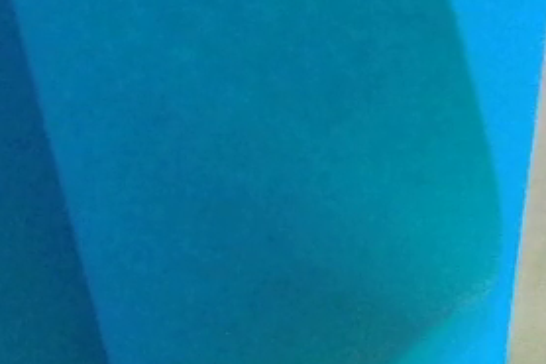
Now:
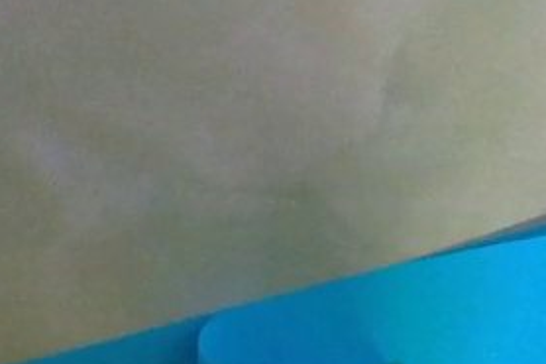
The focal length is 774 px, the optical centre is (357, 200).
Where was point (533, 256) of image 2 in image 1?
out of view
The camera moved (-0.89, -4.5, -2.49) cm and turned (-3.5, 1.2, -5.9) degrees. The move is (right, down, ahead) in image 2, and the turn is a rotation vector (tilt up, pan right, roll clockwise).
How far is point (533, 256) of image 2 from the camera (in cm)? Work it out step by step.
In image 1: out of view, so can't triangulate
Depth by eye ~ 10.3 cm
